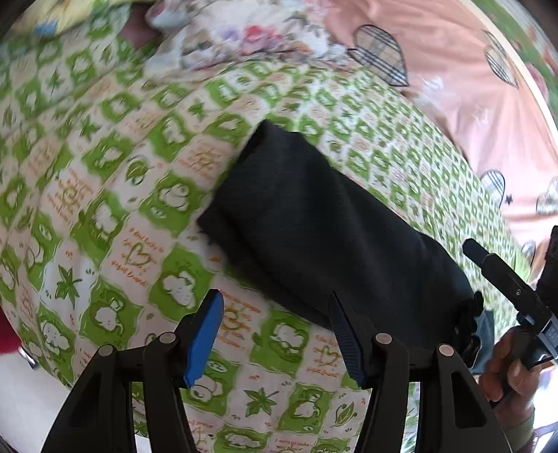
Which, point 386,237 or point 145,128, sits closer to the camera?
point 145,128

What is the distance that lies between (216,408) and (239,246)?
114mm

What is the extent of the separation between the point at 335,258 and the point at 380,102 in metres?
0.406

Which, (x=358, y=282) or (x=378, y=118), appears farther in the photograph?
(x=378, y=118)

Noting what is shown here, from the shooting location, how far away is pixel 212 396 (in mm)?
112

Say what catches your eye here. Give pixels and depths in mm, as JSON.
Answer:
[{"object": "green-checked bedsheet", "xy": [108, 216], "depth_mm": 124}]

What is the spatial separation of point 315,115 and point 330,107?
1.90 inches

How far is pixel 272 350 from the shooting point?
0.462 feet

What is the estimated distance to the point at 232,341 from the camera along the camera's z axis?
0.134m

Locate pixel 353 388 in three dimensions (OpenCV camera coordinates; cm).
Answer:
(6.4, 13.6, 14.7)

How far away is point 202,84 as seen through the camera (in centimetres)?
20.8

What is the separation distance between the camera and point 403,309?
19.2cm

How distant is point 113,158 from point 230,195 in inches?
4.22

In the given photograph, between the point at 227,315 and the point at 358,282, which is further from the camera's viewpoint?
the point at 358,282

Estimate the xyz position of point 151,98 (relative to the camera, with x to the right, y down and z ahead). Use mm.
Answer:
(-129, -132, 177)

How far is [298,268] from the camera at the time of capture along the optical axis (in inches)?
5.86

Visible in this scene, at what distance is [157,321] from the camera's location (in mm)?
118

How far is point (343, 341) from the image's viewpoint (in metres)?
0.086
